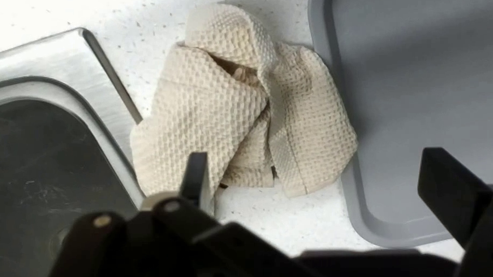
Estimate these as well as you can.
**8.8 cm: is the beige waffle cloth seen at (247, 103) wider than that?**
Yes.

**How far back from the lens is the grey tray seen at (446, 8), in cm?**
Around 29.8 cm.

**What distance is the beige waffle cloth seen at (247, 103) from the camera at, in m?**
Depth: 0.265 m.

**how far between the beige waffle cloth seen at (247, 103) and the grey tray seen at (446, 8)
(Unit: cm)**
About 17.1 cm, straight-line.

